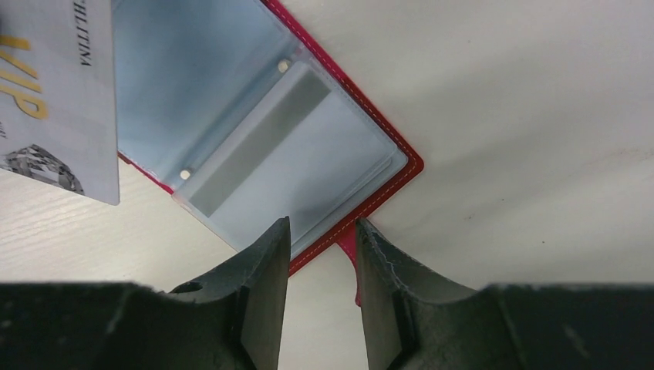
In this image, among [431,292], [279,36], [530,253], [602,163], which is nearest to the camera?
[431,292]

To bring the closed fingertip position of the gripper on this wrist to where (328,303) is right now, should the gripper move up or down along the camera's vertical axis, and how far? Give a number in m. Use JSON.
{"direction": "down", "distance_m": 0.054}

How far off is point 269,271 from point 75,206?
0.149 meters

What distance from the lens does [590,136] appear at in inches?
6.23

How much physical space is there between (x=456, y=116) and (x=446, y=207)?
4.8 centimetres

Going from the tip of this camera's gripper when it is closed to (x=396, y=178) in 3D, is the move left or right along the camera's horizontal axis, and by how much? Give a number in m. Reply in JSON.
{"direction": "right", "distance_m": 0.037}

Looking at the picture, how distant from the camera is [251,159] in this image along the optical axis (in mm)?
154

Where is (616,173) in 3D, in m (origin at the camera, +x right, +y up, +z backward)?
(0.146, 0.007, -0.165)

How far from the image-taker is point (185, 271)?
195 millimetres

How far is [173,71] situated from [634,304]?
15.7 centimetres

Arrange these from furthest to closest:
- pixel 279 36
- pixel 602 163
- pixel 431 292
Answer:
pixel 602 163 → pixel 279 36 → pixel 431 292

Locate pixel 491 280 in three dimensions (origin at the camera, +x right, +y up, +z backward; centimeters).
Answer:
(9.7, -5.5, -19.4)

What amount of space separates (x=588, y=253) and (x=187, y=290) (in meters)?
0.211

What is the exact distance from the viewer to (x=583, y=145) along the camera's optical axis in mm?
160

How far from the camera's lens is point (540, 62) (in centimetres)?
14.5

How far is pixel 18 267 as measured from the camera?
19.6 centimetres

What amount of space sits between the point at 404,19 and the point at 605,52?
8.9cm

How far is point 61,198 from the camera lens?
177 millimetres

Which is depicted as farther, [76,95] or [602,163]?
[602,163]

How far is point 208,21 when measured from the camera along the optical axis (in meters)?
0.134

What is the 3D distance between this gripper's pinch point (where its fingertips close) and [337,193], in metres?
0.017

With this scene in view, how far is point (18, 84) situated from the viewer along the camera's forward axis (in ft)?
0.278

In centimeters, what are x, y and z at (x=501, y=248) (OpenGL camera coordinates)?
(9.8, -3.5, -18.5)

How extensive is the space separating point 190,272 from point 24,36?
14.7 centimetres

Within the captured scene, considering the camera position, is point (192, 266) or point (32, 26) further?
point (192, 266)

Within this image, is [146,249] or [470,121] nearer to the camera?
[470,121]

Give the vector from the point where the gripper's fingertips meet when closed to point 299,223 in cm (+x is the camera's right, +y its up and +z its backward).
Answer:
(-1.1, -0.2, -1.5)
